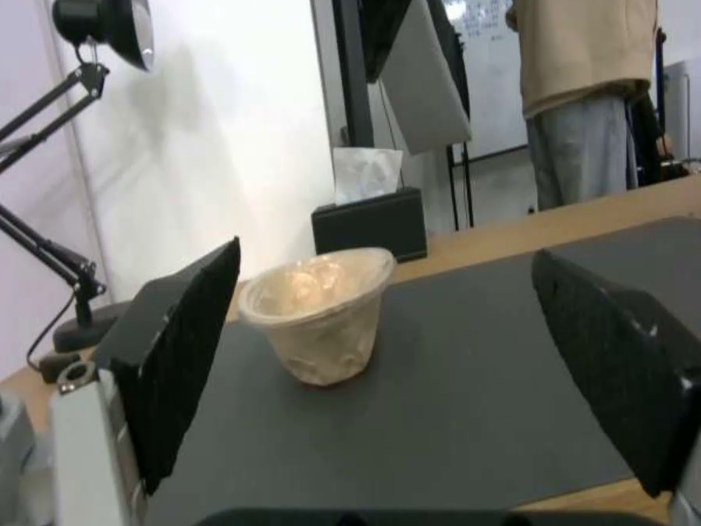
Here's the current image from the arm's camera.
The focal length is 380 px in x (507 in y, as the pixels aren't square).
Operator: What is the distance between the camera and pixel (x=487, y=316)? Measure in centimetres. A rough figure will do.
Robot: About 40 centimetres from the camera.
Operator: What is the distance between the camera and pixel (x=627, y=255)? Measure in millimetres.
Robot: Its depth is about 462 millimetres.
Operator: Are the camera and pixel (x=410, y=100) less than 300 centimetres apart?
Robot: yes
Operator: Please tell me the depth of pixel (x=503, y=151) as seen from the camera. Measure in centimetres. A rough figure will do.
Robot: It's about 276 centimetres away.
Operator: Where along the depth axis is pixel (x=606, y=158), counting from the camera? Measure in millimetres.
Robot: Close to 1125 millimetres.
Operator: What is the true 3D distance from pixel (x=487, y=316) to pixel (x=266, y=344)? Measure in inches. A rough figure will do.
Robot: About 10 inches apart.
